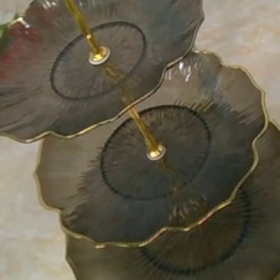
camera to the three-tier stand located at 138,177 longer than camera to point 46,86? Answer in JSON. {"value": true}
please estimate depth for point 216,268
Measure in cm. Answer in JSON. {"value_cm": 50.2}
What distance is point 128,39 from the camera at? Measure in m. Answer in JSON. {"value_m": 0.381}
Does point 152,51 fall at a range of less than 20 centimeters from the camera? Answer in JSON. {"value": false}
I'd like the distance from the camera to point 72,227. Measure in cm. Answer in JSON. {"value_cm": 42.4}
